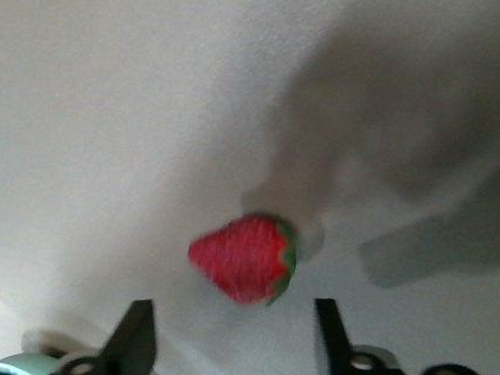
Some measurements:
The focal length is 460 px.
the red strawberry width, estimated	3 centimetres.
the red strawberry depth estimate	17 centimetres.
